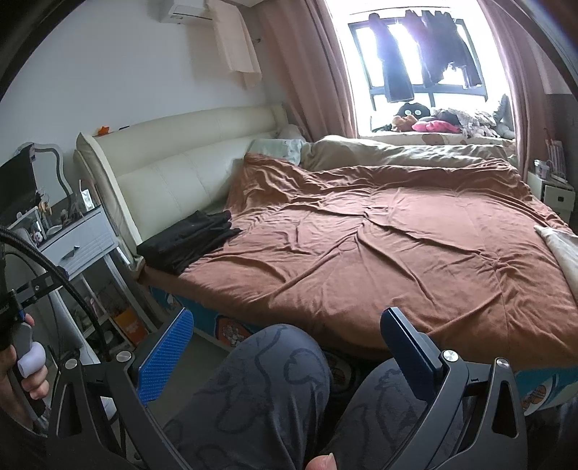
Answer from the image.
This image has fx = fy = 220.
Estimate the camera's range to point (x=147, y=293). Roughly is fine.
89 cm
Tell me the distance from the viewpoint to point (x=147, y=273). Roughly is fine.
78 cm
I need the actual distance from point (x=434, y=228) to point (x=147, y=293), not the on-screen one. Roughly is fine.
111 cm
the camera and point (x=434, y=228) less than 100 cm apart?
Yes
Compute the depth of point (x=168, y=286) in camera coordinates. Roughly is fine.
69 cm
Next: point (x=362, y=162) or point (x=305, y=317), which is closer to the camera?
Point (x=305, y=317)
